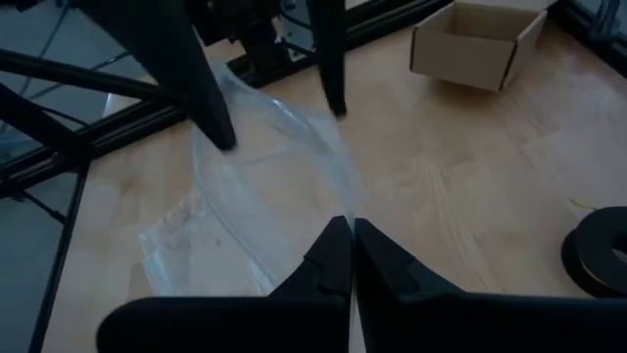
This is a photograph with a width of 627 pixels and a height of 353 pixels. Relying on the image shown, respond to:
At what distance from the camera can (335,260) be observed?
73 millimetres

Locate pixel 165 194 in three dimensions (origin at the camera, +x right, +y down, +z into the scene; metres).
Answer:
(-0.213, 0.024, 0.444)

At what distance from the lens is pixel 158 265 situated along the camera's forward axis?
1.265 feet

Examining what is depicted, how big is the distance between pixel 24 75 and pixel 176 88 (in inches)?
18.51

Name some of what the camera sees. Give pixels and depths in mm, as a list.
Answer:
- cardboard box (474, 44): 312 mm

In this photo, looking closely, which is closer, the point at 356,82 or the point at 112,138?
the point at 356,82

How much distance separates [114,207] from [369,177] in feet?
1.232

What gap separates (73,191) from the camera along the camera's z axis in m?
0.514

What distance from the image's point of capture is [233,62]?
1.719 ft

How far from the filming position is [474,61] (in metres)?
0.321

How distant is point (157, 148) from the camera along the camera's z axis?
50.3 centimetres

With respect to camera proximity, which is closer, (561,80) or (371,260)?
(371,260)

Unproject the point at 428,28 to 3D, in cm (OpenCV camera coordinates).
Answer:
(12.5, -16.7, 35.4)

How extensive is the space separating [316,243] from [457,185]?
28.0cm

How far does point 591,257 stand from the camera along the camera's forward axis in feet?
0.755

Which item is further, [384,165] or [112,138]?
[112,138]

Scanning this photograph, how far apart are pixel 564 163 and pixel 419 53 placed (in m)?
0.182

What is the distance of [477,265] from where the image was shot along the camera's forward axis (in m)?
0.280
